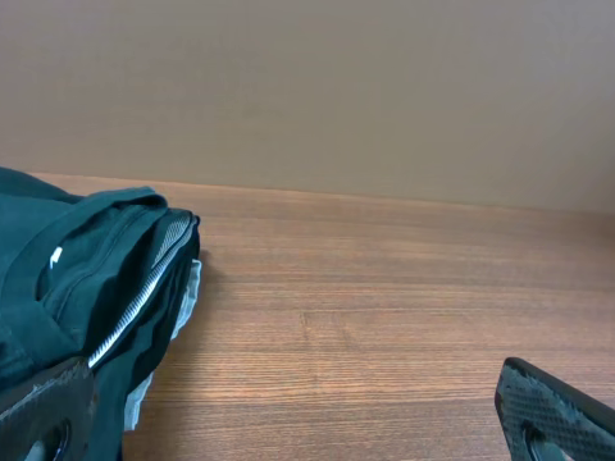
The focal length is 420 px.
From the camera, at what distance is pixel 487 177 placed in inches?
26.38

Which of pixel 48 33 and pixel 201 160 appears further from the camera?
pixel 201 160

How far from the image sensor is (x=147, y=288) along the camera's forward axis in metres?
0.290

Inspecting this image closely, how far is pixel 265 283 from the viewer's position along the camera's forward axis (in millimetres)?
420

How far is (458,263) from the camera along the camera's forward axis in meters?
0.513

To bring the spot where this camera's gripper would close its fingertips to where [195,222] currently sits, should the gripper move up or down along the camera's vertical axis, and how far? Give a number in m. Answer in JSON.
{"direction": "up", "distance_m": 0.042}

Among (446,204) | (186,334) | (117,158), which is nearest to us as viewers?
(186,334)

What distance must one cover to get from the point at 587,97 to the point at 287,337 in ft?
1.921

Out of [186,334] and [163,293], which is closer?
[163,293]

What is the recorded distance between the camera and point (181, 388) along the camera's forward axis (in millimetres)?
295

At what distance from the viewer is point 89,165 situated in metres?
0.563

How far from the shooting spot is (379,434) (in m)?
0.288

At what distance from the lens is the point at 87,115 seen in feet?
1.736

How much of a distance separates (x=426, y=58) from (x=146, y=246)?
44.4 centimetres

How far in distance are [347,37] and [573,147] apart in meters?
0.411

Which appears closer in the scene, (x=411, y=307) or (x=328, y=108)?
(x=411, y=307)

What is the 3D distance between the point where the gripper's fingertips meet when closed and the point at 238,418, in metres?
0.214

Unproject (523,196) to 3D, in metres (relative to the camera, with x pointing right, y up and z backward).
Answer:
(0.361, 0.057, -0.701)

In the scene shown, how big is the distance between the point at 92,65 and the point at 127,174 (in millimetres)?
146

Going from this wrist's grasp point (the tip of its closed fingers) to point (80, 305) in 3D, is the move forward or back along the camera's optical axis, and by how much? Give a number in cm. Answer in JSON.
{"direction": "forward", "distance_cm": 13.8}

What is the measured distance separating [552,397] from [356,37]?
1.746 feet

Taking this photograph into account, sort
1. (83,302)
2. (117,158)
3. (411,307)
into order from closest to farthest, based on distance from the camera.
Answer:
(83,302), (411,307), (117,158)

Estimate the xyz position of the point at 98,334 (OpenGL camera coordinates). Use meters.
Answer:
(-0.123, -0.061, -0.239)

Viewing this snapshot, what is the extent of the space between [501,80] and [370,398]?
1.610 feet

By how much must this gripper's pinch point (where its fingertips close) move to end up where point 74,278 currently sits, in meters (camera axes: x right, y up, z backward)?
(-0.139, 0.005, -0.154)

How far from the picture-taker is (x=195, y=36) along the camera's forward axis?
1.645 ft

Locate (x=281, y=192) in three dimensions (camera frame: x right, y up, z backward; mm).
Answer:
(-39, 56, -618)
